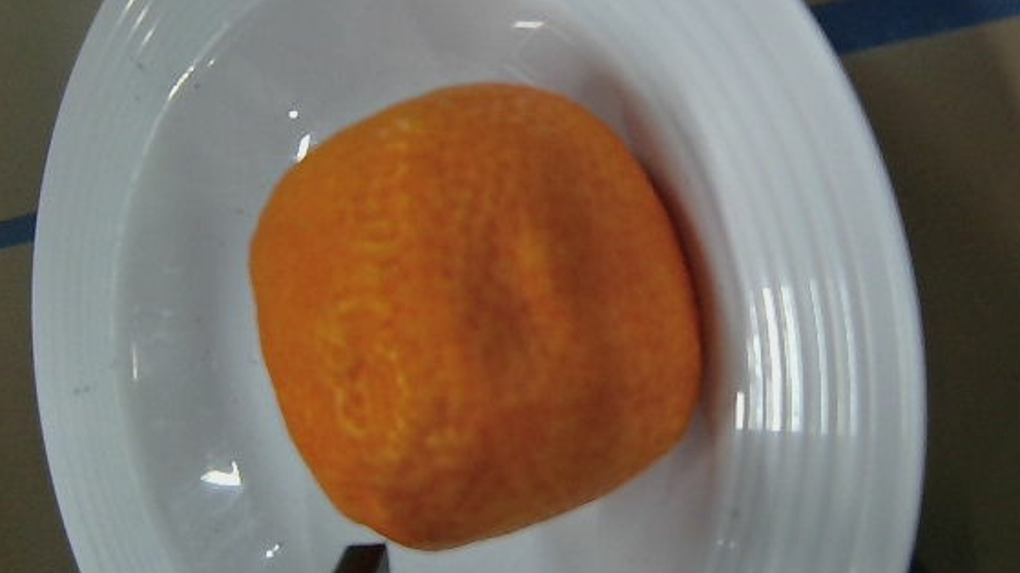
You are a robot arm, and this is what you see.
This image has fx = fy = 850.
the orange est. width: 7 centimeters
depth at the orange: 11 centimeters
